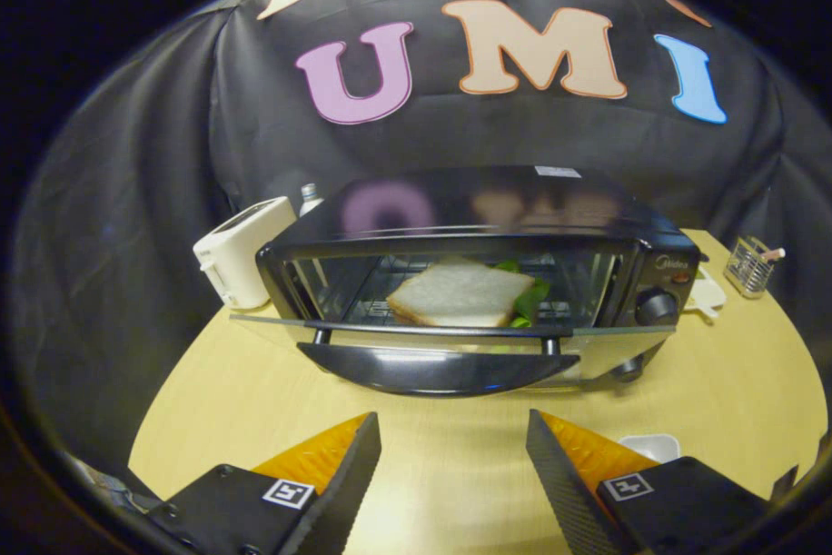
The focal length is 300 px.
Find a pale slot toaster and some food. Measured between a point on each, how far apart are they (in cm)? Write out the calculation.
Pale slot toaster: pixel (241, 250), depth ≈ 41.1 cm
Food: pixel (459, 293), depth ≈ 26.2 cm
Offset across the image ≈ 38.7 cm
Depth offset = 41.1 - 26.2 = 14.9 cm
Distance = √(offset across the image² + depth offset²) = √(38.7² + 14.9²) = 41.5 cm
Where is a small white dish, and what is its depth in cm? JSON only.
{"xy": [655, 446], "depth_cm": 18.6}
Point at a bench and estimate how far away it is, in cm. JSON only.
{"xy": [230, 418], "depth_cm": 28.2}
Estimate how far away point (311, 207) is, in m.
0.45
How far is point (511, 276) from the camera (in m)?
0.27
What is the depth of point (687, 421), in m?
0.22
